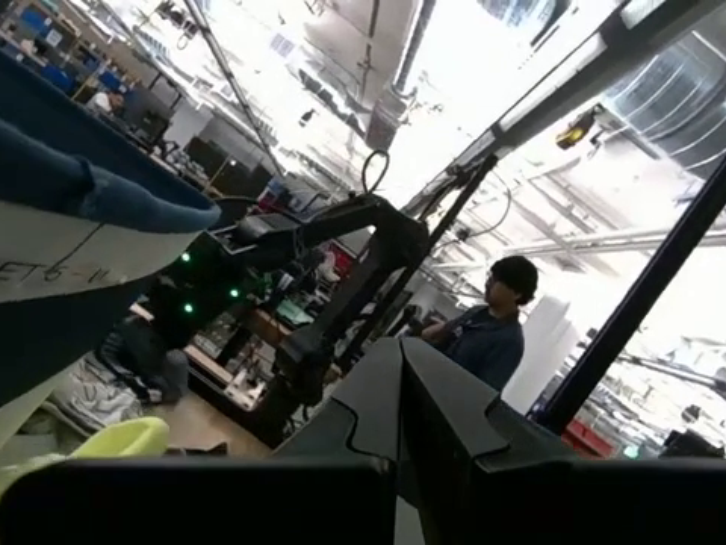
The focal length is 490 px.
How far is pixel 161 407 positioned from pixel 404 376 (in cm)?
61.6

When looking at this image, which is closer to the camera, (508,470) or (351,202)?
(508,470)

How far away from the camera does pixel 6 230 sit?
0.07 metres

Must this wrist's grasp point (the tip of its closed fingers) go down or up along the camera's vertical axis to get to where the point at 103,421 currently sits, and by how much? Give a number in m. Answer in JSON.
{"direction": "down", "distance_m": 0.118}

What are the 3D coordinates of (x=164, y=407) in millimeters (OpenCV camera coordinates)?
(-256, 174, 624)

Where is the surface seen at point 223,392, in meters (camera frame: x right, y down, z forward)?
(-0.217, 0.187, 0.756)

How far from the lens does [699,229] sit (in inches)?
31.99

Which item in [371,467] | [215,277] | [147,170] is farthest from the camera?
[215,277]

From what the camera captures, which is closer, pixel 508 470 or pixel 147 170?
pixel 508 470

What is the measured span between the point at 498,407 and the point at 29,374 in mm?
205

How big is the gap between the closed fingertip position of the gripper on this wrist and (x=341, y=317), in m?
0.67

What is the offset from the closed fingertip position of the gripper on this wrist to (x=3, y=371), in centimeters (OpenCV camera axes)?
(-13.7, 1.5, 6.1)

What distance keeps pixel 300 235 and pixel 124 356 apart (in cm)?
26.3

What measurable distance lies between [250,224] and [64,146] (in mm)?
371

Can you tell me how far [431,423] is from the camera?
76 mm

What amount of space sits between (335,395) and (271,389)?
0.72m

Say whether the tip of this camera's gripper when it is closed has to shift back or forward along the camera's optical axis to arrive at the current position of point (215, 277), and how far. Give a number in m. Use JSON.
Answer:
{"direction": "forward", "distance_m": 0.497}

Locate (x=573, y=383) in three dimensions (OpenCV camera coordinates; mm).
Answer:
(349, 184, 809)

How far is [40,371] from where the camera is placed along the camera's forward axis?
20.9 centimetres

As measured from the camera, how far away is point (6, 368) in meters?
0.17

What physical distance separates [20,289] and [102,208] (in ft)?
0.10

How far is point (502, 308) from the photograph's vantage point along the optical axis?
218.5 centimetres

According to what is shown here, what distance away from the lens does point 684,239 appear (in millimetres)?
813

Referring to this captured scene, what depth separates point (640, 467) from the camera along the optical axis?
1.40 inches

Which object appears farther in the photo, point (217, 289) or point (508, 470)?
point (217, 289)

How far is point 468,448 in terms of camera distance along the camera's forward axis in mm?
61

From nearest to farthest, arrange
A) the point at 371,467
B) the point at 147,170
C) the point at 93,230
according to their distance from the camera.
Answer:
the point at 371,467
the point at 93,230
the point at 147,170
